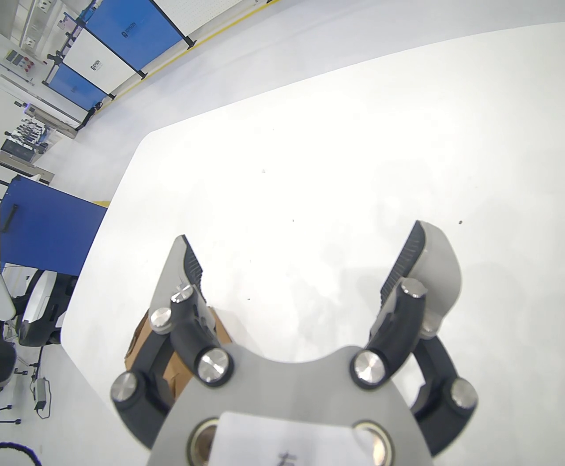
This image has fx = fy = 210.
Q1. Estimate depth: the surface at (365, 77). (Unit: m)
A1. 0.30 meters

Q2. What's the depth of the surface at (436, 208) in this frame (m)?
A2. 0.20 meters

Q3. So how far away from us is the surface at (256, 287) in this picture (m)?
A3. 0.26 meters

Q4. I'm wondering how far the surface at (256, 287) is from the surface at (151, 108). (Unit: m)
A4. 3.42 meters

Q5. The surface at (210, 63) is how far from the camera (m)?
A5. 2.32 meters

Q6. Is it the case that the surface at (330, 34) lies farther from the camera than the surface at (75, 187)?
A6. no

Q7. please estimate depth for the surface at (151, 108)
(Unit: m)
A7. 2.69 meters

